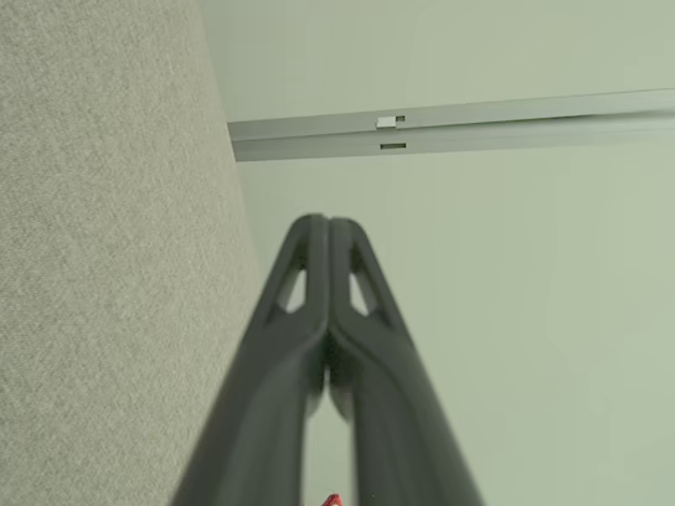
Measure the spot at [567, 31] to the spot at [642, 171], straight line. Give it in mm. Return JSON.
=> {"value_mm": 229}
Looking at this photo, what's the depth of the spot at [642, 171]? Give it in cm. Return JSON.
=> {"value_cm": 80}
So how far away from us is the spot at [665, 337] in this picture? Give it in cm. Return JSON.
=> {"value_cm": 98}
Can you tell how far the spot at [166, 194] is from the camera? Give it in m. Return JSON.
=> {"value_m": 0.31}
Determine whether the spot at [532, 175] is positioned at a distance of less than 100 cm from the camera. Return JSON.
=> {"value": true}
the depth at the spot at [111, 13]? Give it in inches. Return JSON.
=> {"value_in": 10}
